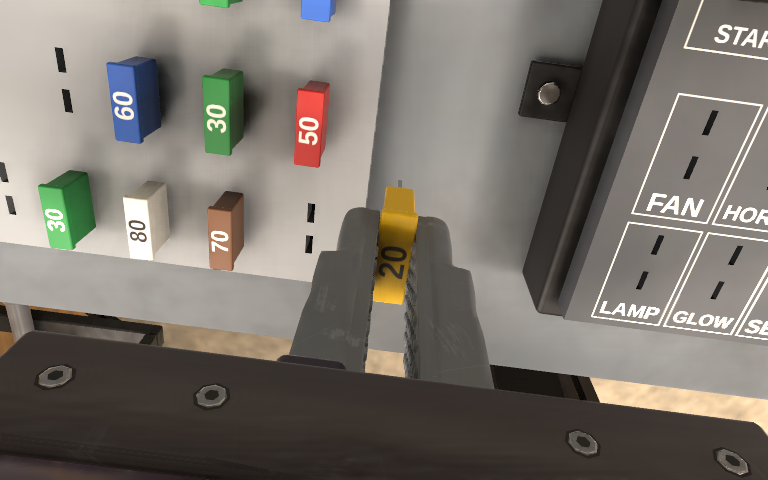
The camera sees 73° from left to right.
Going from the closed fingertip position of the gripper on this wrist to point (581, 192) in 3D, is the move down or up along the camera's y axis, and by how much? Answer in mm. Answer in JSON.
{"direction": "up", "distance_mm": 19}

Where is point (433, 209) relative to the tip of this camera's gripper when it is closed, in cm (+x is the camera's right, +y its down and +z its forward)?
(2.2, -1.5, 9.5)

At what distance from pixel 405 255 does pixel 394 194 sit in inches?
0.79

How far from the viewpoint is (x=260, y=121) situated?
22.4 centimetres

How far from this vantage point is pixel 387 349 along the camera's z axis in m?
0.30

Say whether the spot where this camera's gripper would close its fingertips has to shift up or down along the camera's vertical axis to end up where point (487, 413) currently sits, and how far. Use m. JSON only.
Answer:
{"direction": "down", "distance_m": 0.024}

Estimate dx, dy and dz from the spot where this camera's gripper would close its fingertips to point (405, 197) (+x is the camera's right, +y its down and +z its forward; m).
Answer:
(0.003, -0.013, -0.008)

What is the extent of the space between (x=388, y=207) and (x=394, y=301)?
1.16 inches

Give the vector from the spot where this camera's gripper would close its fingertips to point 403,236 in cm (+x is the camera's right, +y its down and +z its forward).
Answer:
(0.3, -0.1, -1.7)

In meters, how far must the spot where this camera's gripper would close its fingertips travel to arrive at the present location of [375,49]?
0.09

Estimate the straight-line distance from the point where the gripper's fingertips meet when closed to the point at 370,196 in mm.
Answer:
97

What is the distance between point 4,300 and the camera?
11.74 inches

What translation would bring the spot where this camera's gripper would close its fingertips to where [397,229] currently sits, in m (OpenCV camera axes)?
(0.001, -0.003, -0.018)

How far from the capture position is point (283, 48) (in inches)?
8.23

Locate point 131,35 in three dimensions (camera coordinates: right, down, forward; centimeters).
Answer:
(-10.2, -8.3, 20.9)

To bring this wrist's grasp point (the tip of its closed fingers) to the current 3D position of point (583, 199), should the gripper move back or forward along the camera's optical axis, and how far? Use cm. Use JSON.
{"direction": "forward", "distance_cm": 4.9}

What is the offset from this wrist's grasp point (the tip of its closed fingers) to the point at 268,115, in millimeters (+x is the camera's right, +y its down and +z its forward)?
(-53, -54, 58)

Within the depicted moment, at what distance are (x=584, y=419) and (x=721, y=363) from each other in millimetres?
281

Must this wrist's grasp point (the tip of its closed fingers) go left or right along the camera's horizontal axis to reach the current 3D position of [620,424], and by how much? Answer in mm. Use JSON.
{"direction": "right", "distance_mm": 31}

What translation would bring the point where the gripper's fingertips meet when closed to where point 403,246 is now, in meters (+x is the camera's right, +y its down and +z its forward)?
(0.003, 0.002, -0.015)
